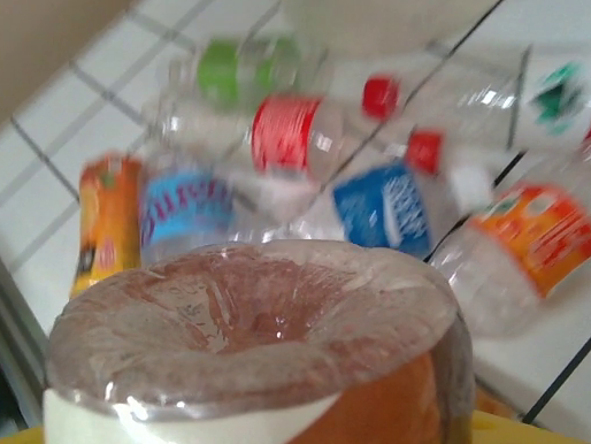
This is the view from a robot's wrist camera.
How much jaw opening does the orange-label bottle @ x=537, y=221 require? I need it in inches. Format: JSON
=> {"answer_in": 2.1}
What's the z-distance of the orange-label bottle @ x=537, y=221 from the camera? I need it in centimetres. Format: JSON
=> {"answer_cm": 22.9}
